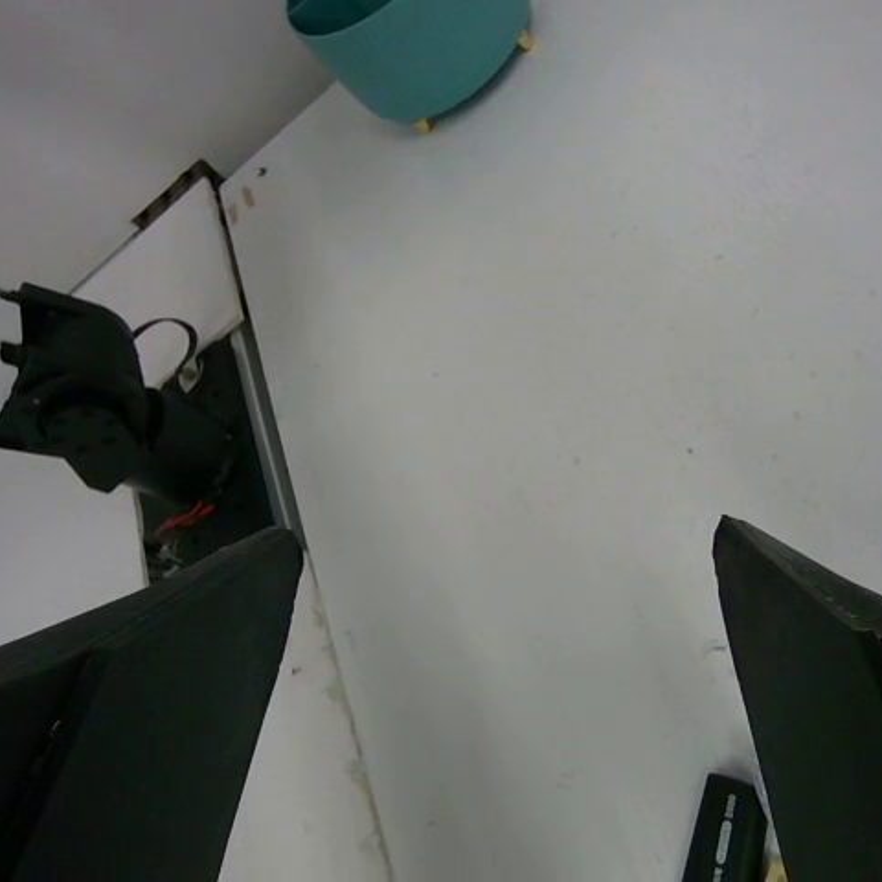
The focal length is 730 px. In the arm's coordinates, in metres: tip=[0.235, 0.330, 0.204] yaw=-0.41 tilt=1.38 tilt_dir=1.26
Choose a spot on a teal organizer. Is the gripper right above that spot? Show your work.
Teal organizer: pixel (410, 59)
Spot straight below the gripper: (719, 675)
Offset right in the image ≈ -0.122 m
Offset up in the image ≈ 0.361 m
Image right, in the arm's axes = (cos(yaw), sin(yaw)) = (cos(-0.41), sin(-0.41)) = (0.917, -0.399)
Image up, in the arm's axes = (-sin(yaw), cos(yaw)) = (0.399, 0.917)
Move = offset right × image right + offset up × image up = -0.122 × (0.917, -0.399) + 0.361 × (0.399, 0.917) = (0.032, 0.380) m
Goal = tip + move = (0.235, 0.330) + (0.032, 0.380) = (0.267, 0.710) m
Length of the move = √(0.032² + 0.380²) = 0.381 m
Lined up (within 0.02 m)? 0.381 ≥ 0.02, so no
